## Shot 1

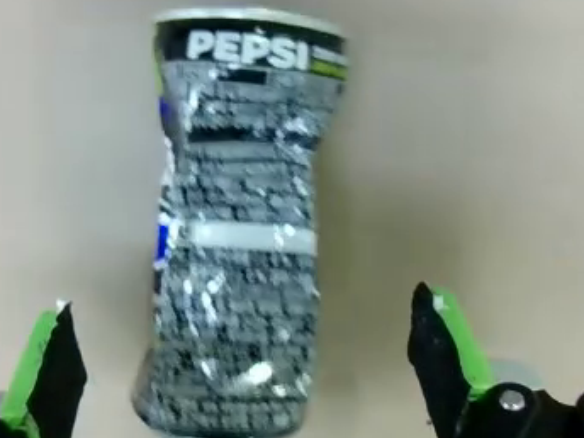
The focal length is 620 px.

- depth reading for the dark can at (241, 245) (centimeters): 14.8
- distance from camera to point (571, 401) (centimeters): 19.9
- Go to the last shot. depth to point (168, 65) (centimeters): 14.0
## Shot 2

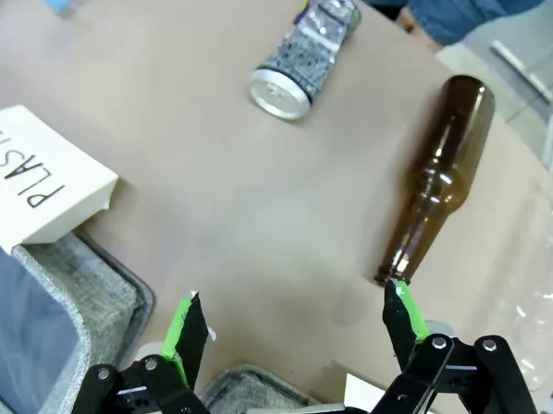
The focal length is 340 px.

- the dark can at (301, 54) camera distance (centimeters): 22.9
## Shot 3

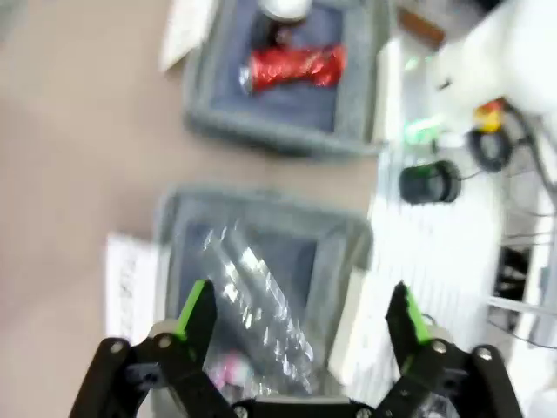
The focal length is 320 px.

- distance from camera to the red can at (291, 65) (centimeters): 36.0
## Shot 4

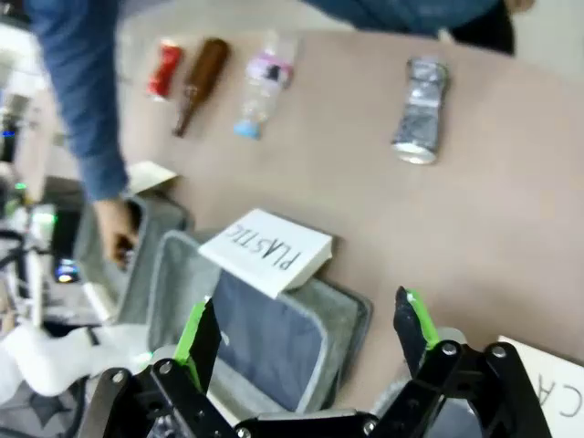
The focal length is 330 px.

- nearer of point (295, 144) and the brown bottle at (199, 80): point (295, 144)
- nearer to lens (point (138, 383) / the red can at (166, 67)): point (138, 383)
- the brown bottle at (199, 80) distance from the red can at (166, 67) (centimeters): 16.0
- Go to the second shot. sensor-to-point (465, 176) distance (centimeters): 22.9
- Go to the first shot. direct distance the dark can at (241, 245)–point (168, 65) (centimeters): 4.6
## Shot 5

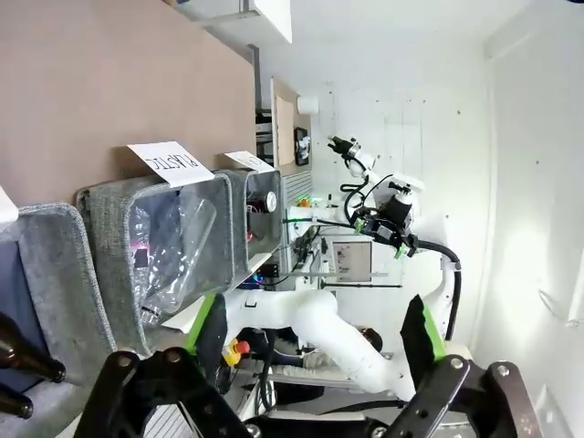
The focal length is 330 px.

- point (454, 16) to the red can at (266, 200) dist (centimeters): 309.9
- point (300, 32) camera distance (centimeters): 327.0
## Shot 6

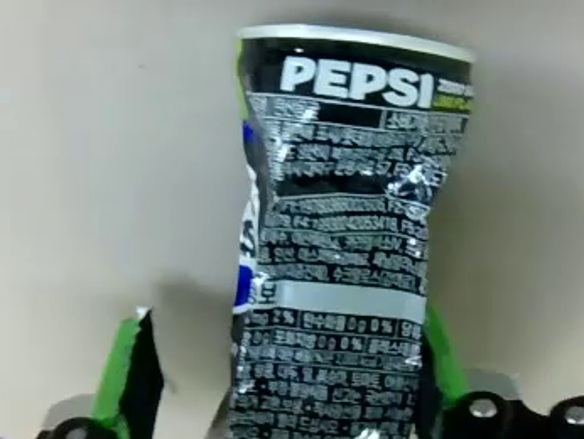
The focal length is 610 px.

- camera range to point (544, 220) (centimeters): 15.8
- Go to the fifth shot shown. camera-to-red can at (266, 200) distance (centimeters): 88.7
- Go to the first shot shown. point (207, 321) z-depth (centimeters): 15.1
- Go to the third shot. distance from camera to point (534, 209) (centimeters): 61.0
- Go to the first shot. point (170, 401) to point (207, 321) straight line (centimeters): 2.3
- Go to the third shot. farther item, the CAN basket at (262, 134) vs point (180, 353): CAN basket at (262, 134)
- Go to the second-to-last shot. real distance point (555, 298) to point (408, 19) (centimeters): 298.8
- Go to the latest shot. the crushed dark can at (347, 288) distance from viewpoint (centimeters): 12.5
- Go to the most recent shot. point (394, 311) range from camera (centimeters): 12.7
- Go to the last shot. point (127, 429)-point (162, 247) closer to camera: point (127, 429)
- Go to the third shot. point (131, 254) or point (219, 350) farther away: point (219, 350)
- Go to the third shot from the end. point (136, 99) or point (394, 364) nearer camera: point (394, 364)
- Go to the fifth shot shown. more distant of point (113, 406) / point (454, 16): point (454, 16)
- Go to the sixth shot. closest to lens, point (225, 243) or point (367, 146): point (367, 146)
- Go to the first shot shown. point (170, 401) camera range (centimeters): 15.2
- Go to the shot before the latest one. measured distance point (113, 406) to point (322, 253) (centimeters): 295.0
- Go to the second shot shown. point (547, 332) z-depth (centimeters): 27.0
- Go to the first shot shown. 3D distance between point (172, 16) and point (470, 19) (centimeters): 9.3
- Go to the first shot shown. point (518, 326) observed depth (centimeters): 19.4
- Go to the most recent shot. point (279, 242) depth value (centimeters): 12.6
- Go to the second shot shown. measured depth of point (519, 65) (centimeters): 135.6
